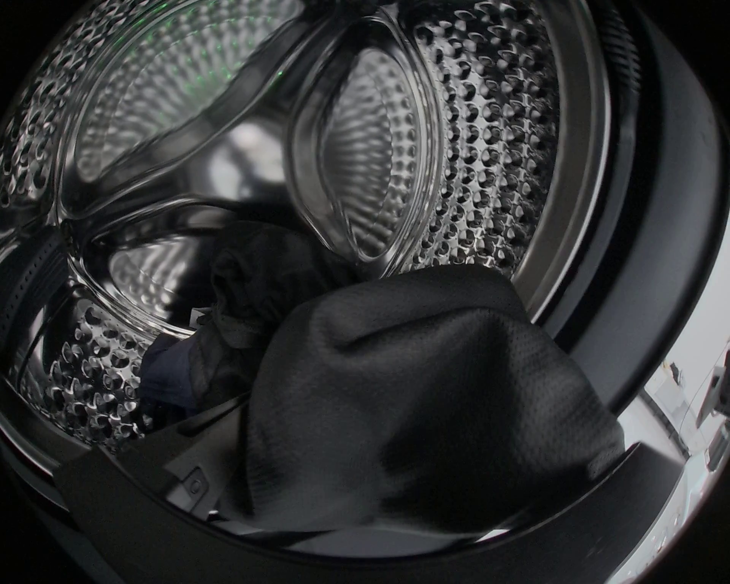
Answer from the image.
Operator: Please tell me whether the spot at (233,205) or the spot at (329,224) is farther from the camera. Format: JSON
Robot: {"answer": "spot at (329,224)"}
